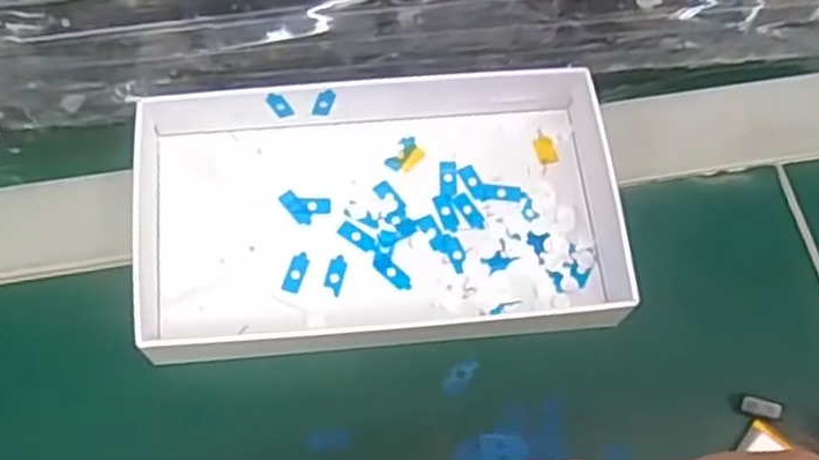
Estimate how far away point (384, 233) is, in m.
0.297
